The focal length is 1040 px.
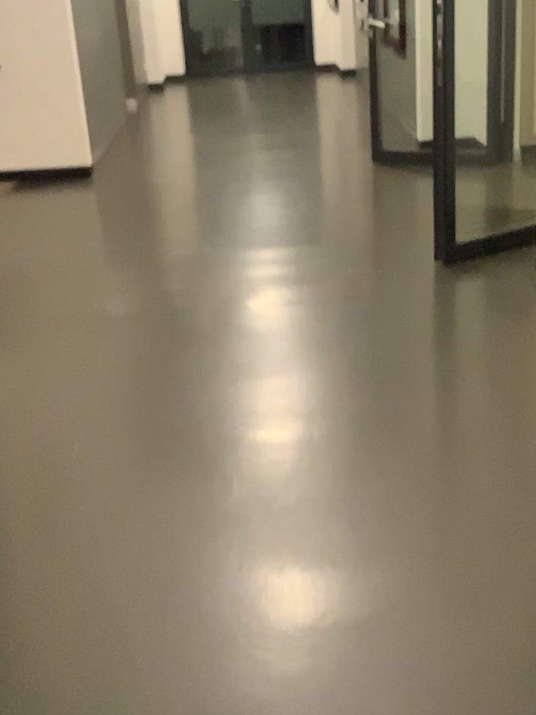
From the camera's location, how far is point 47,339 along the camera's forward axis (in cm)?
446

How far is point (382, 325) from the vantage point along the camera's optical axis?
170 inches

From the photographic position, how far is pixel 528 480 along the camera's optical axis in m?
3.04

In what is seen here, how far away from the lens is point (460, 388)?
3683 millimetres

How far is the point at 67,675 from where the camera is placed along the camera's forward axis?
2.38 m

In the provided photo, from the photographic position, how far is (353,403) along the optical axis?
11.9 ft

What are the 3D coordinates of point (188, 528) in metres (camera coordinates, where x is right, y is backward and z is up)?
(-0.22, -2.93, -0.48)

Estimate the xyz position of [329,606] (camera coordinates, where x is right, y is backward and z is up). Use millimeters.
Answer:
(149, -2540, -604)

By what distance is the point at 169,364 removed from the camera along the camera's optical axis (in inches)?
162

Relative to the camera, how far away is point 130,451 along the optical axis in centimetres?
342

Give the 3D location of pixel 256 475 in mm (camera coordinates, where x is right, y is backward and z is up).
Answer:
(-34, -3195, -361)

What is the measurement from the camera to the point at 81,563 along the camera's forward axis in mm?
2805
